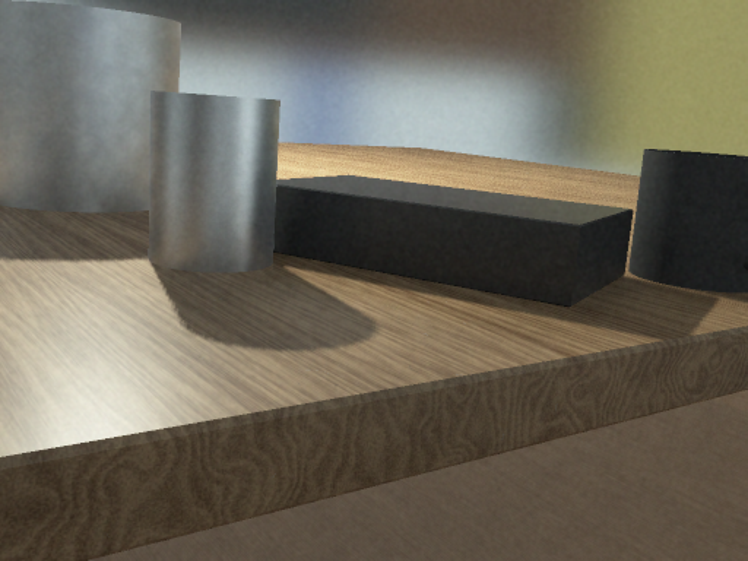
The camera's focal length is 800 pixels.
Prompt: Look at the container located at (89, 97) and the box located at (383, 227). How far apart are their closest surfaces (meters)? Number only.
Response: 0.132

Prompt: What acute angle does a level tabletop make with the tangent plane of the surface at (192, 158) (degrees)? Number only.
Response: 90

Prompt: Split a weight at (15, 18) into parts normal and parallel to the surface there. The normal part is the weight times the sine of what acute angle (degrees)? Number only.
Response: 1

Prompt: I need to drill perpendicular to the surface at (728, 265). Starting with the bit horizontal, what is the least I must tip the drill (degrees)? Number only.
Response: 1

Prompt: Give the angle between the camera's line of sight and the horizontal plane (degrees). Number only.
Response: 12

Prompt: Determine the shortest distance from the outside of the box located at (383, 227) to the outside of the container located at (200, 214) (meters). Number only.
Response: 0.010

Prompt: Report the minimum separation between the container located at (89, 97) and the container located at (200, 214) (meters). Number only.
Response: 0.131

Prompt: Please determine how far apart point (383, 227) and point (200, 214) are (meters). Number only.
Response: 0.088

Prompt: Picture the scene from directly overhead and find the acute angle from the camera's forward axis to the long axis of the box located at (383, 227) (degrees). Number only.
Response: 60

